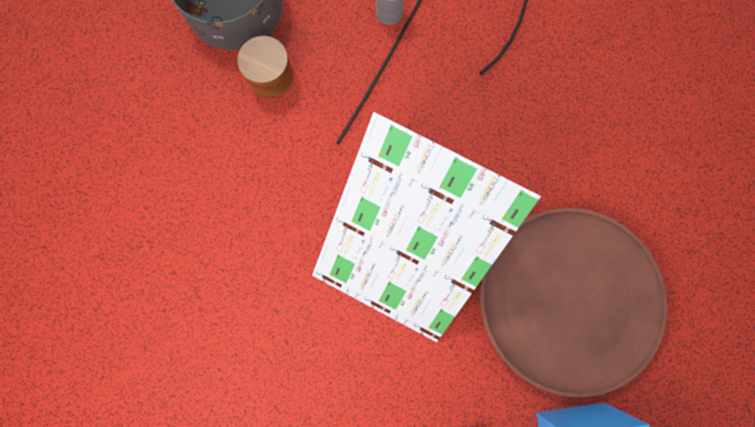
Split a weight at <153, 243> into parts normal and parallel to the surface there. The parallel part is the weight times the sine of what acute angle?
0 degrees
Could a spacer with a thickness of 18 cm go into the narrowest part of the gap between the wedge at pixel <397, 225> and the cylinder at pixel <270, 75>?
nope
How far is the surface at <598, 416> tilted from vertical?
0 degrees
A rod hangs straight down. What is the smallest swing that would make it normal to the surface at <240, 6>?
0 degrees
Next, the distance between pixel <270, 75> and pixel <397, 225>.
21 cm
